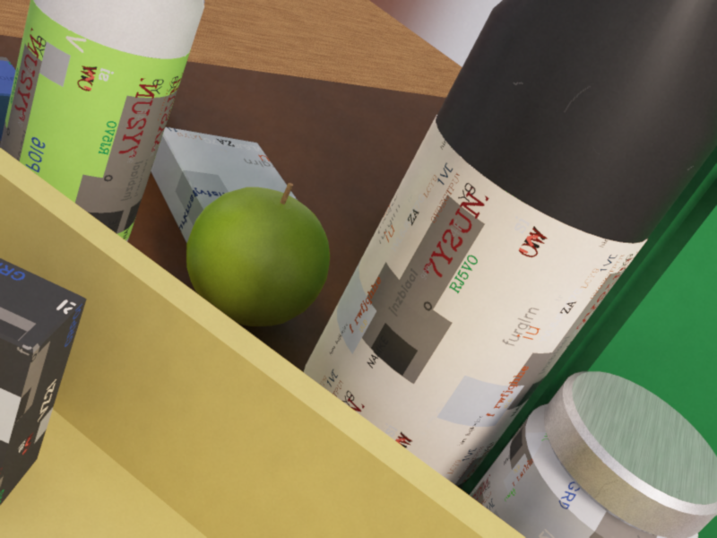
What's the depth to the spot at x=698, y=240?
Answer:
24.6 cm
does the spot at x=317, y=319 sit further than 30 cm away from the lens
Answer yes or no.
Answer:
Yes
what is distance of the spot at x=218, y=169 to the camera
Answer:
41.9 cm
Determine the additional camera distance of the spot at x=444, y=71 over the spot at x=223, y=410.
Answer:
484.2 cm
